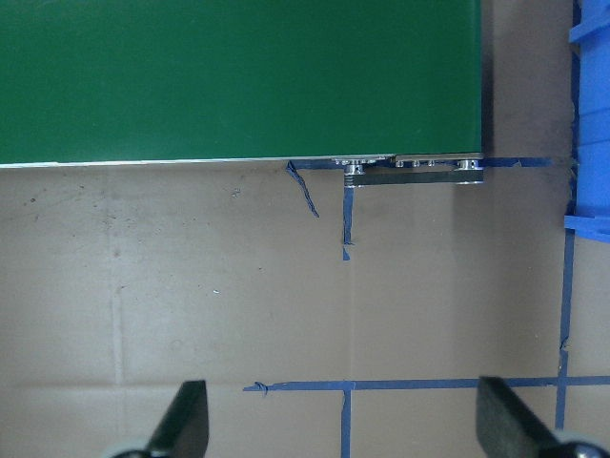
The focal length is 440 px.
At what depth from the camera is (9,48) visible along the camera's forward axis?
0.380m

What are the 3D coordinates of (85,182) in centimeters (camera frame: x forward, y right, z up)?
(45.8, -22.9, 4.9)

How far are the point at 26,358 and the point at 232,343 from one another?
223 millimetres

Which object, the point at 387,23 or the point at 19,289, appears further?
the point at 19,289

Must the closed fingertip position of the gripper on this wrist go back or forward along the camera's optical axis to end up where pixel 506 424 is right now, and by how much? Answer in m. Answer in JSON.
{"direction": "back", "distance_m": 0.037}

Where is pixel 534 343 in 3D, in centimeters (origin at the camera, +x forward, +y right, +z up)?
(48.3, 24.9, -12.3)

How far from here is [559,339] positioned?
0.483m

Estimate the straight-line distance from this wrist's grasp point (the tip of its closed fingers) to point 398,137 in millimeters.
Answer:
277

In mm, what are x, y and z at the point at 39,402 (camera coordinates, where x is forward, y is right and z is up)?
(480, -291, -187)

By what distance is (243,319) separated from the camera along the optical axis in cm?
47.5

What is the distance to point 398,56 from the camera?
15.19 inches

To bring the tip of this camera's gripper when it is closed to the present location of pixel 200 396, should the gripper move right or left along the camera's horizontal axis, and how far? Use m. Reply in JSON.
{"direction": "left", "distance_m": 0.045}

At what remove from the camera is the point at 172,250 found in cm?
46.7

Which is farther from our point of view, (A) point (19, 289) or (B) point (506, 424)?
(A) point (19, 289)

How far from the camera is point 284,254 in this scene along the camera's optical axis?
0.469m

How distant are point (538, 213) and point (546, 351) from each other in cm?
15.3

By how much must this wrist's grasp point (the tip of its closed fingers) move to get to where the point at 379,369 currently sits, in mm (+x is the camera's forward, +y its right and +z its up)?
(322, 68, -94)

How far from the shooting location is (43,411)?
481 millimetres

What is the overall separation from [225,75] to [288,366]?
30.3 centimetres

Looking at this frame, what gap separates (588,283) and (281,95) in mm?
382

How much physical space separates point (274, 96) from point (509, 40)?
255mm

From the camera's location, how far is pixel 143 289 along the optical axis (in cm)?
47.0

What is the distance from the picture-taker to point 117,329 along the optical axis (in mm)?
474

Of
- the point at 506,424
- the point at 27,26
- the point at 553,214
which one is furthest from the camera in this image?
the point at 553,214

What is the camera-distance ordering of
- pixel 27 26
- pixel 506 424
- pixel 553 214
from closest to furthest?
1. pixel 506 424
2. pixel 27 26
3. pixel 553 214

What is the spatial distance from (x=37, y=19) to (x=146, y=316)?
0.295 metres

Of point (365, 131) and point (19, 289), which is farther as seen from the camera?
point (19, 289)
